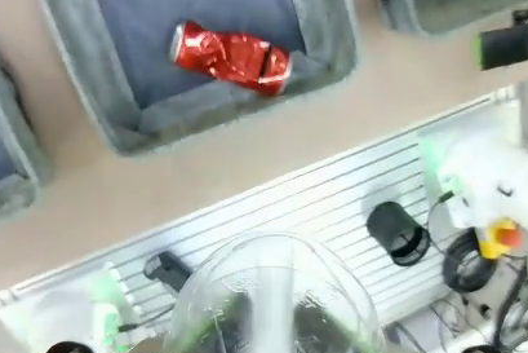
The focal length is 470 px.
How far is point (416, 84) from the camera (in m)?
0.627
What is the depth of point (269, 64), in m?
0.484
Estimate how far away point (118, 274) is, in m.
0.683
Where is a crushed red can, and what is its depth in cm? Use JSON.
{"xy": [244, 60], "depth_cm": 47.9}
